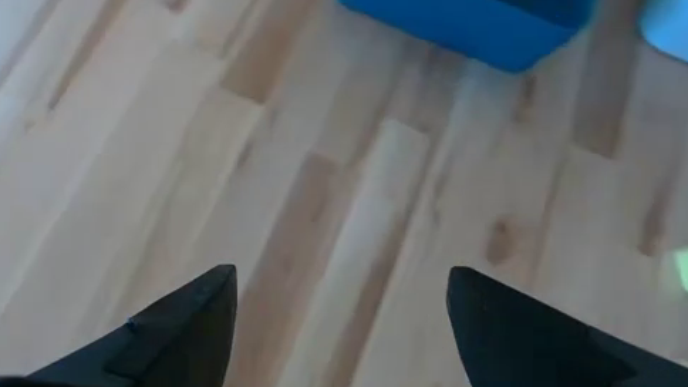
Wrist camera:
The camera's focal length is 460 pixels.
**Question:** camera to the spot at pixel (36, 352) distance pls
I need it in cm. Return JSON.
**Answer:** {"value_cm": 26.0}

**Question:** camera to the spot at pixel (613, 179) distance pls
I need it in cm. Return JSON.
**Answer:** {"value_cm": 36.6}

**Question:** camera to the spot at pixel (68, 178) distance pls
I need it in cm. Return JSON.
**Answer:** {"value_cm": 30.2}

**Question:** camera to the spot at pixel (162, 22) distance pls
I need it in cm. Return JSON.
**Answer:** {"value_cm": 34.9}

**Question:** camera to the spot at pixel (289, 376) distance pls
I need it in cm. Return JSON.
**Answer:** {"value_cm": 28.3}

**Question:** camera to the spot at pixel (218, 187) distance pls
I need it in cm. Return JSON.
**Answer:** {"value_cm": 31.6}

